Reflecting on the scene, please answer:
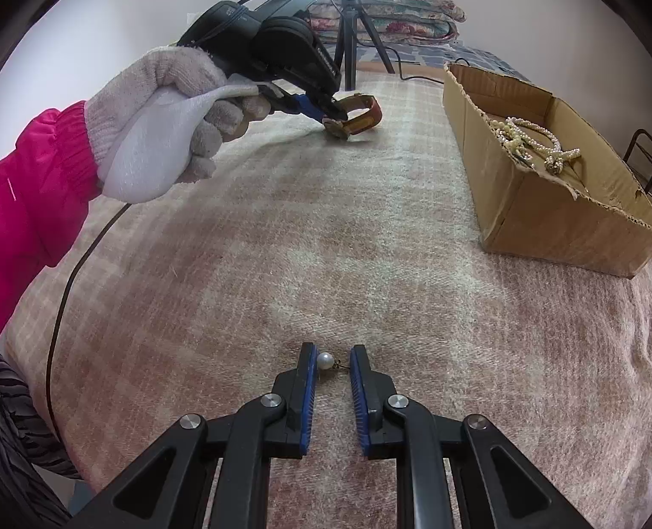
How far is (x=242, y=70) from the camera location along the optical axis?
13.8 cm

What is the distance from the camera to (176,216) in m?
0.201

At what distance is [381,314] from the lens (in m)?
0.130

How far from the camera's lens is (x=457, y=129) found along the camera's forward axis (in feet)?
0.659

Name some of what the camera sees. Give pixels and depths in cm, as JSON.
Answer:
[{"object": "watch", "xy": [361, 120], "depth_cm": 22.2}, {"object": "pearl earring", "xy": [326, 361], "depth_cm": 11.4}, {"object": "cardboard box", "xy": [541, 207], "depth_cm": 9.9}]

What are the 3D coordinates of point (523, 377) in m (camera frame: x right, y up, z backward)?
(0.101, -0.056, -0.097)

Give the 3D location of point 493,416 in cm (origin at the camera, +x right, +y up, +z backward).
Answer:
(8.0, -7.0, -9.0)

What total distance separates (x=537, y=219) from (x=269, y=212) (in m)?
0.171

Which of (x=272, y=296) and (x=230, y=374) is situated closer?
(x=230, y=374)

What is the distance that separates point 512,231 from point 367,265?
0.088 metres

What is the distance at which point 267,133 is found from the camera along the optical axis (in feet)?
0.862

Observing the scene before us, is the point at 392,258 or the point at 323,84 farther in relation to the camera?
the point at 323,84

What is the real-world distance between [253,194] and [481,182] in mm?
166

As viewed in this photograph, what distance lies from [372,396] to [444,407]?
0.177ft

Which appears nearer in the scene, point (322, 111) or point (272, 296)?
point (272, 296)

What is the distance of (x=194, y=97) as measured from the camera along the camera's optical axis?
0.384 feet

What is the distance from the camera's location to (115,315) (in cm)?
15.3

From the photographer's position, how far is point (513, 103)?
0.753 feet
